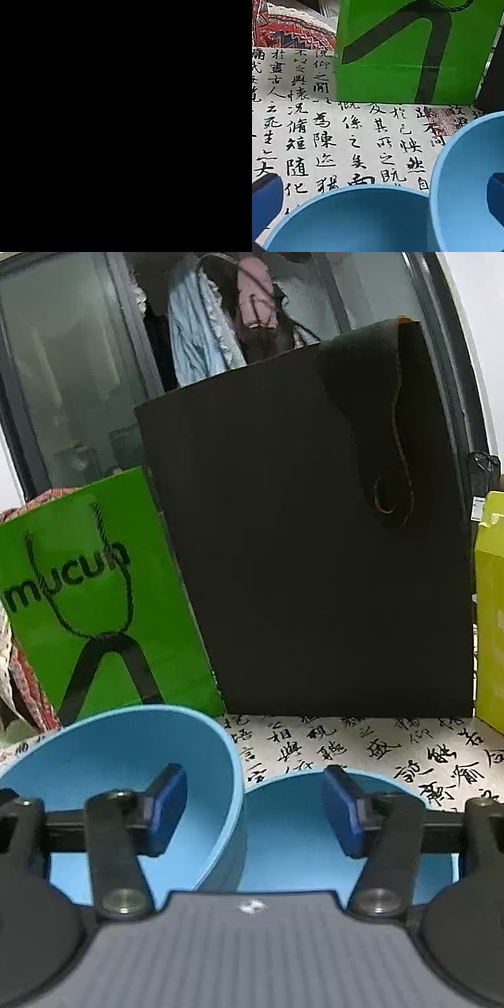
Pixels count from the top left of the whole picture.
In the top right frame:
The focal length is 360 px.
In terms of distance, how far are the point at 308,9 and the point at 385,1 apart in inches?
26.88

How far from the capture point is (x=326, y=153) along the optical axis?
36.0cm

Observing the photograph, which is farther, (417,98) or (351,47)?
(417,98)

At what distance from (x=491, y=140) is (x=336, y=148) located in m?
0.20

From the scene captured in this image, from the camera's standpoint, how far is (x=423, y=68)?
0.41 meters

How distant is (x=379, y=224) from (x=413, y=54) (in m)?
0.21

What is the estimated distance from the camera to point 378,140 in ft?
1.26

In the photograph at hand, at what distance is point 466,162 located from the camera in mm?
200

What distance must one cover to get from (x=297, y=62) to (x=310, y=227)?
29.4 cm

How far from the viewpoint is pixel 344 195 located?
235mm

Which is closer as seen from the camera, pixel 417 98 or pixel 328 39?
pixel 417 98

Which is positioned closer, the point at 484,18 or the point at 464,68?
the point at 484,18

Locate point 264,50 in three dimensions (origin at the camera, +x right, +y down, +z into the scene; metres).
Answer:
(-0.163, -0.105, 0.481)

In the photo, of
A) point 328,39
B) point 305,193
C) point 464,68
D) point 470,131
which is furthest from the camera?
point 328,39

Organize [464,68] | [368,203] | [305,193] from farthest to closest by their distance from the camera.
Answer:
[464,68], [305,193], [368,203]

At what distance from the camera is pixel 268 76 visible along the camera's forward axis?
0.44 m

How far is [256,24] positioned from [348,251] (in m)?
0.61

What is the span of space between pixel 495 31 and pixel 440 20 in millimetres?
71

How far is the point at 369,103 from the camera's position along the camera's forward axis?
428 millimetres

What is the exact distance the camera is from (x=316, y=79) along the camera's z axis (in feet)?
1.47

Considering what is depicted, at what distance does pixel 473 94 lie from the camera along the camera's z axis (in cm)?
45.0

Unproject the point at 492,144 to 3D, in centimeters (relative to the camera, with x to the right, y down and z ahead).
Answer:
(6.9, 1.2, 20.7)

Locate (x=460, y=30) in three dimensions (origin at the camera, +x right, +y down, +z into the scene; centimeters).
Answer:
(9.1, -10.5, 37.9)
